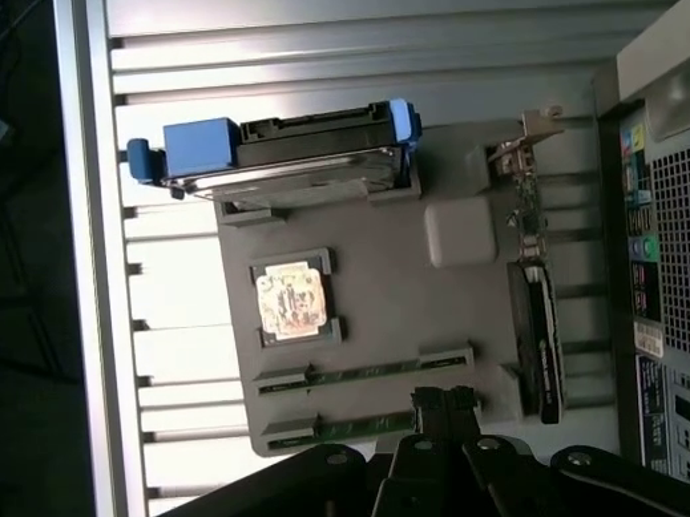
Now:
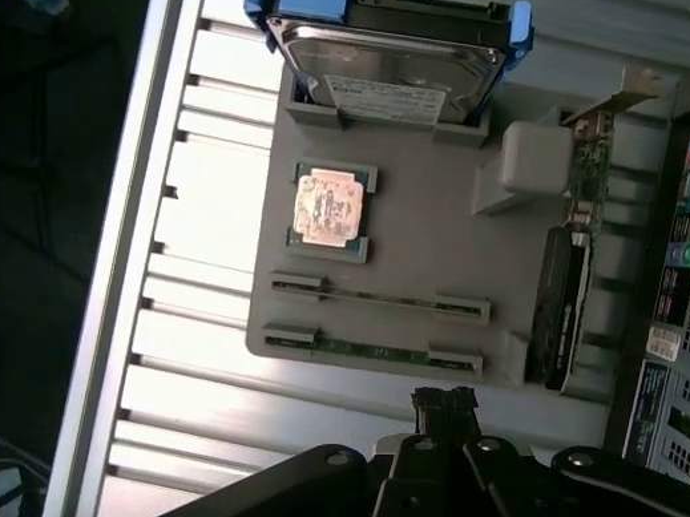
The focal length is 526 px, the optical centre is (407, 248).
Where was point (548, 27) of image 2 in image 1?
[453, 60]
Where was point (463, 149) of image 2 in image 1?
[404, 205]
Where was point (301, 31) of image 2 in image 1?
[199, 183]
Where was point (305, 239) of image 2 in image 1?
[278, 337]
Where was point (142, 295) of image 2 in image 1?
[142, 431]
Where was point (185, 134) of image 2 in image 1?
[137, 266]
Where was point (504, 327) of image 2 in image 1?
[493, 362]
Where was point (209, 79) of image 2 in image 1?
[144, 206]
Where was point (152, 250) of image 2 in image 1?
[138, 385]
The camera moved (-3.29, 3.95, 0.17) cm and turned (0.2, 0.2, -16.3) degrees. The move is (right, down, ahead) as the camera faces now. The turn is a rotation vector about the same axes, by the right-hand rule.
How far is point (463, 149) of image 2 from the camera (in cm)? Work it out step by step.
In image 1: (404, 205)
Lens distortion: small
With the camera's turn undone = (404, 205) rotated by (-0.2, -0.2, 16.3) degrees = (414, 207)
Disparity in y = 207 − 149 = 58 px
Pixels from centre = 207 − 248 = -41 px
Depth = (focal length × move down − pixels from centre × move ahead) ÷ disparity = (526 × 3.95 − (-41) × 0.17) ÷ 58 = (2077.7 − (-6.97)) ÷ 58 = 2084.67 ÷ 58 = 35.9 cm
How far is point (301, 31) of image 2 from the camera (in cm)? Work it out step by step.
In image 1: (199, 183)
Lens distortion: small
With the camera's turn undone = (199, 183) rotated by (-0.2, -0.2, 16.3) degrees = (223, 129)
Disparity in y = 129 − 31 = 98 px
Pixels from centre = 129 − 248 = -119 px
Depth = (focal length × move down − pixels from centre × move ahead) ÷ disparity = (526 × 3.95 − (-119) × 0.17) ÷ 98 = (2077.7 − (-20.23)) ÷ 98 = 2097.93 ÷ 98 = 21.4 cm
